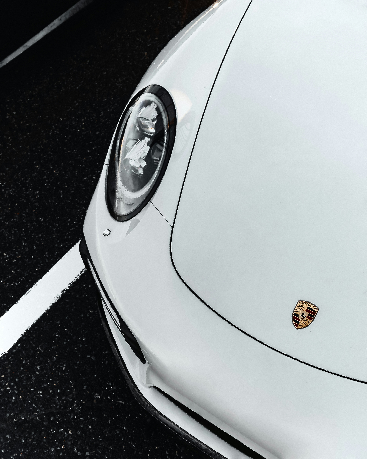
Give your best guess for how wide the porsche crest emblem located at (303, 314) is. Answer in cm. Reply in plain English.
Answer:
In reality, the porsche crest emblem located at (303, 314) is 6 centimetres wide.
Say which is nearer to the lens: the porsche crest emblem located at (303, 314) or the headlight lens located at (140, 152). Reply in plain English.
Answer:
The porsche crest emblem located at (303, 314) and the headlight lens located at (140, 152) differ in depth, and the closer of them is the porsche crest emblem.
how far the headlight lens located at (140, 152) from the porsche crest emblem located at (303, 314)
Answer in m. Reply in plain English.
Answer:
The porsche crest emblem located at (303, 314) lies at a distance from the headlight lens located at (140, 152) of about 0.51 metres.
